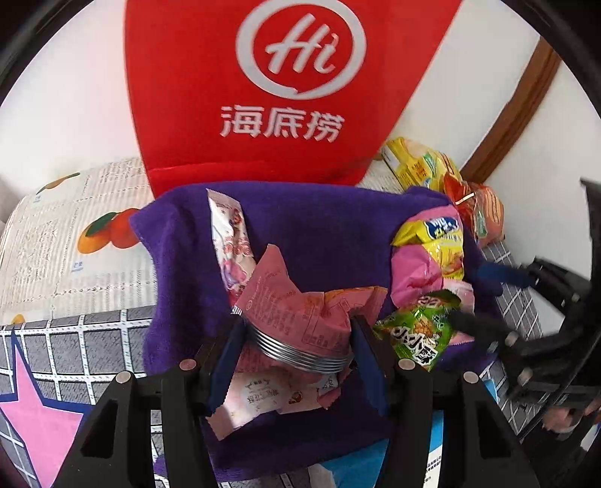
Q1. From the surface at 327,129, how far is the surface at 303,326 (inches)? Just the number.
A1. 6.0

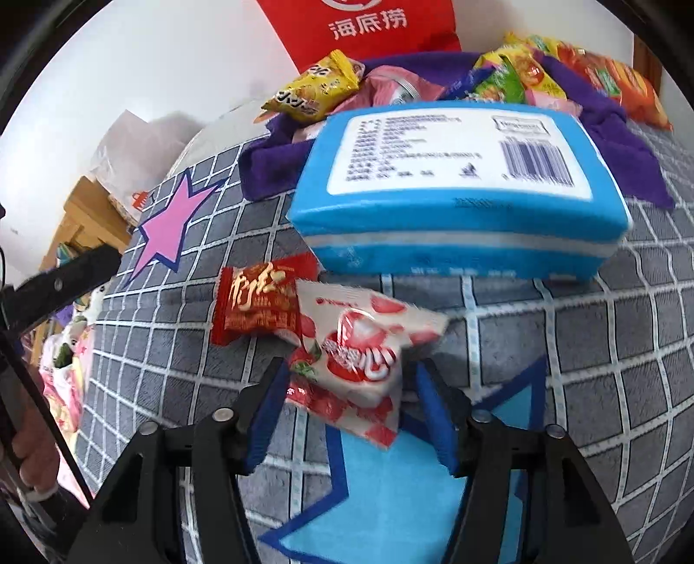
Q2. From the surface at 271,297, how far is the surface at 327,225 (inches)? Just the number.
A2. 2.1

